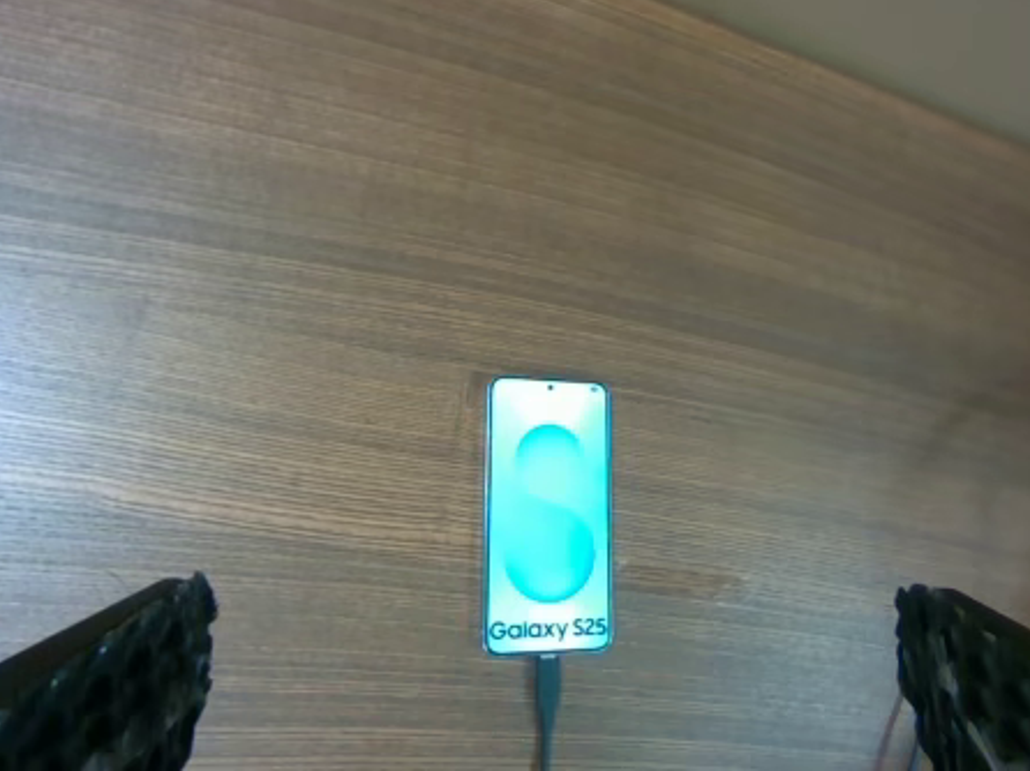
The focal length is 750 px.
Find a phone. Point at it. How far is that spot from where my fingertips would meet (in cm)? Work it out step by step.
Where the fingertips would meet: pixel (559, 622), depth ≈ 9.5 cm
Phone: pixel (548, 467), depth ≈ 41.0 cm
Forward = object depth − fingertip depth = 41.0 − 9.5 = 31.5 cm
Right of the fingertips ≈ -0.9 cm
Down from the fingertips ≈ 2.6 cm
Distance = √(forward² + right² + down²) = √(31.5² + (-0.9)² + 2.6²) = 31.6 cm
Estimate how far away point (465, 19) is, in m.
0.455
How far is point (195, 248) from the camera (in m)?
0.377
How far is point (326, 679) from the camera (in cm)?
35.6
